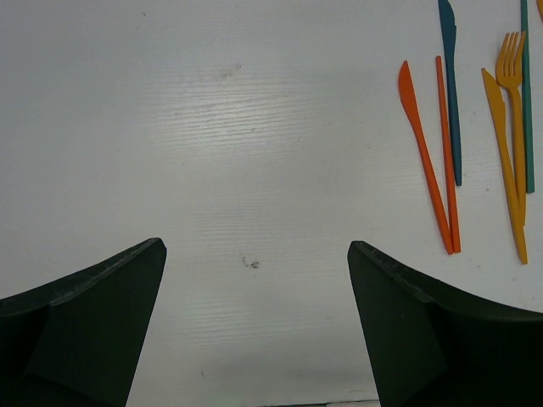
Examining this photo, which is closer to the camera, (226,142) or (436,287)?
(436,287)

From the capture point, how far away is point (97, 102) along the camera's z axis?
0.322 m

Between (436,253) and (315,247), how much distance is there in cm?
11.4

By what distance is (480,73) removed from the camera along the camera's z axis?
311mm

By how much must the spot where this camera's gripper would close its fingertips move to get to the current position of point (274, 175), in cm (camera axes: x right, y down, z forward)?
(1.2, -4.8, 16.6)

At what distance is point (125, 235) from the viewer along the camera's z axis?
31.9cm

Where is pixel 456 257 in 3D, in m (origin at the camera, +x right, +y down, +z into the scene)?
(0.178, 0.046, 0.309)

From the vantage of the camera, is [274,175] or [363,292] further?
[274,175]

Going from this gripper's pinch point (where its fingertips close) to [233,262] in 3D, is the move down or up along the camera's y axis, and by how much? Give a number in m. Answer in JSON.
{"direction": "down", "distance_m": 0.034}

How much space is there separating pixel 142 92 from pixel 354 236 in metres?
0.246

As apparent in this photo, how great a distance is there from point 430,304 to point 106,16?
38.0 cm

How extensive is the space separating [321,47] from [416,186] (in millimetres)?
160

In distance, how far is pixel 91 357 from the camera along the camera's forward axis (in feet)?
0.294

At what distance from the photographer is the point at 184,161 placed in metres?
0.318

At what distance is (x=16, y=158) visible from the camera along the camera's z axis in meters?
0.323

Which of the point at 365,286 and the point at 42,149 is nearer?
the point at 365,286

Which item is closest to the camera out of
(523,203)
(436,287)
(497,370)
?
(497,370)

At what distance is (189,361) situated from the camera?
1.034 feet

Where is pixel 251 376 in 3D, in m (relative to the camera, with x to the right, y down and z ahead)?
(-0.016, 0.160, 0.313)

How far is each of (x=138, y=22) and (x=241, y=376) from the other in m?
0.357

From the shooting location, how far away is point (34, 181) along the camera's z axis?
12.70 inches

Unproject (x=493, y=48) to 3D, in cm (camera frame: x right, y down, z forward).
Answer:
(21.5, -15.2, 31.2)

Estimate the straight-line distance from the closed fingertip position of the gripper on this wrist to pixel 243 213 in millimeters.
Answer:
168

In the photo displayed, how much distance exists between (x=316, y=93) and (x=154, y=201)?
18.6 cm

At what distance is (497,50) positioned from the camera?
1.021ft

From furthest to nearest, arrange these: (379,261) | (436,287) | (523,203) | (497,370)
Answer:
(523,203) > (379,261) > (436,287) > (497,370)

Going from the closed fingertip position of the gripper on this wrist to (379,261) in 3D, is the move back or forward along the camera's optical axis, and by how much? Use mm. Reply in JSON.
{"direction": "back", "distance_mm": 36}
